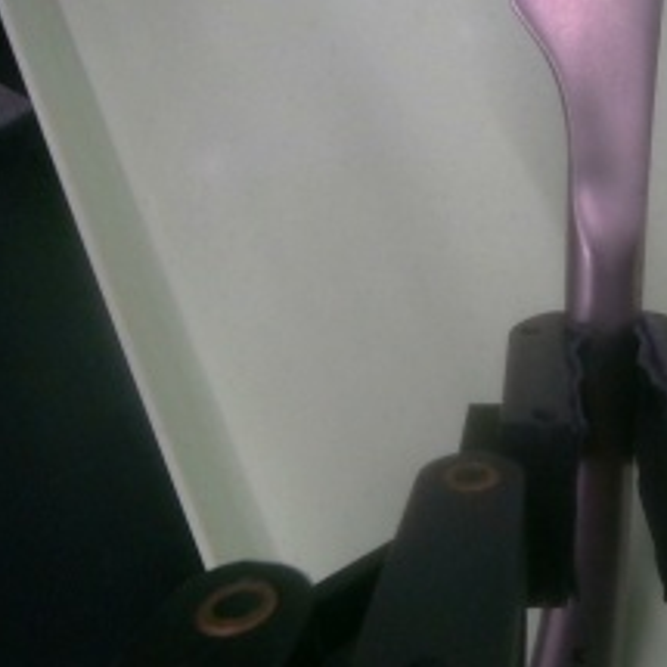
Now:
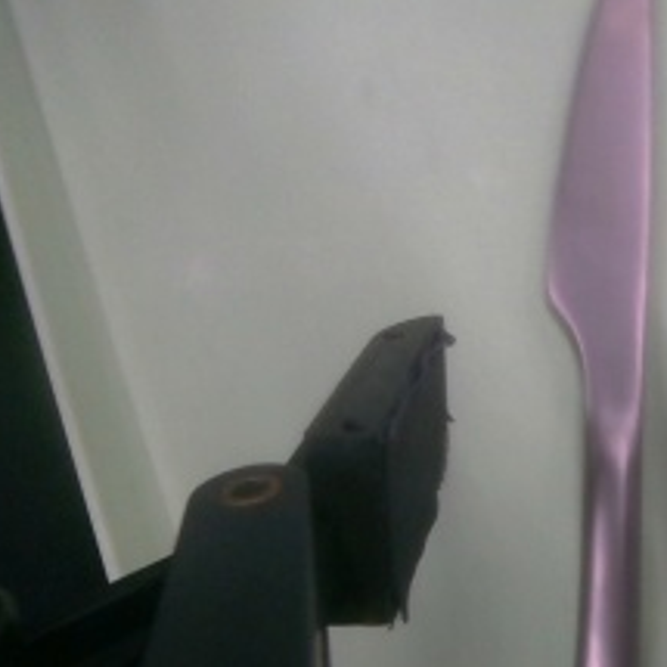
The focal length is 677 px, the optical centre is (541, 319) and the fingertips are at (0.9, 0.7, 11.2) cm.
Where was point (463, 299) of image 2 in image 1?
[457, 156]
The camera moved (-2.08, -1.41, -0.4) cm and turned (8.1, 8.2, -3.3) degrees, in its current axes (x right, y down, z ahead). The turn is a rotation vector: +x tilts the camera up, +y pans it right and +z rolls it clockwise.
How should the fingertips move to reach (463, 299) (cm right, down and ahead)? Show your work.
Same point in image 1: (457, 156)
Lens distortion: small
Corrected for the turn = (457, 156) rotated by (-8.1, -8.2, 3.3) degrees = (366, 244)
Parallax in x = 366 - 463 = -97 px
Pixels from centre = 366 - 541 = -175 px
Depth = (focal length * move right - pixels from centre * move ahead) / parallax = (677 * (-2.08) - (-175) * (-0.4)) / (-97) = (-1408.16 - 70) / (-97) = -1478.16 / (-97) = 15.2 cm
Right of the camera = (x - centre x) * depth / focal length = (463 - 541) * 15.2 / 677 = -1.8 cm
Down from the camera = (y - centre y) * depth / focal length = (299 - 319) * 15.2 / 677 = -0.4 cm
From the fingertips = (right, down, depth) - fingertips = (-1.8, -0.4, 15.2) - (0.9, 0.7, 11.2) = (-2.7, -1.1, 4.0) cm
Would the fingertips close on that exact spot? no
